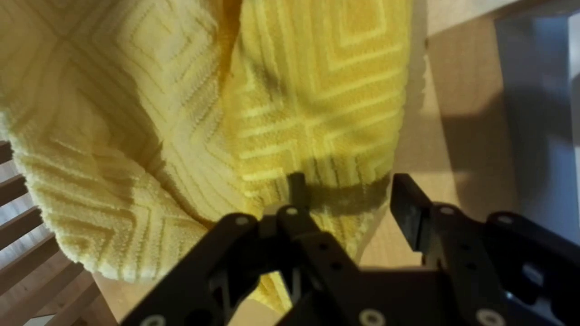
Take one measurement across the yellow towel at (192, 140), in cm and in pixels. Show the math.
Real size ≈ 18.0 cm
Edge pixels: (9, 140), (396, 140)
Size in the image = 396 − 9 = 387 px
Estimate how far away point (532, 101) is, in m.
0.17
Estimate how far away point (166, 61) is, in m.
0.18
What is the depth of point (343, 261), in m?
0.09
